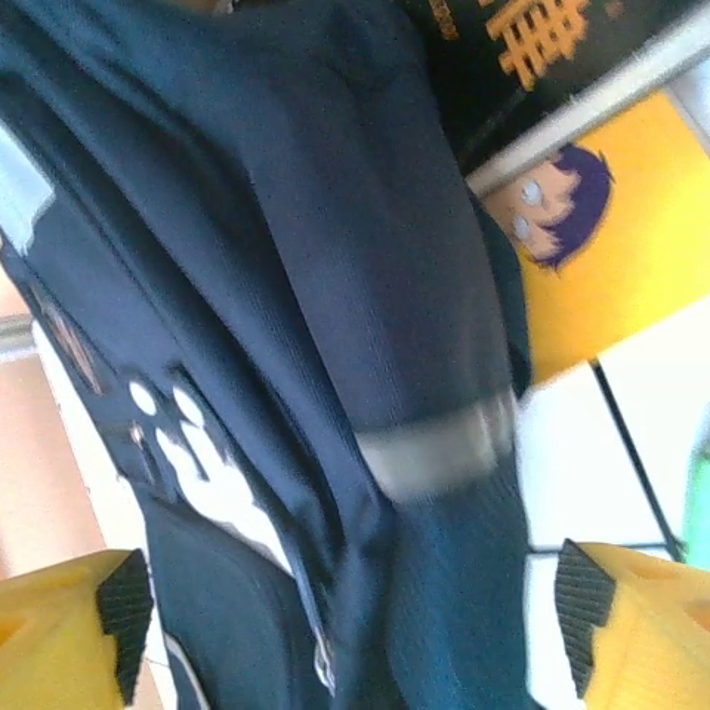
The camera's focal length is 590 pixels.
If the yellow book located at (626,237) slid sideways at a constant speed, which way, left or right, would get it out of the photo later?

left

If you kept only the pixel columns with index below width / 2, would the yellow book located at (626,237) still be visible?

no

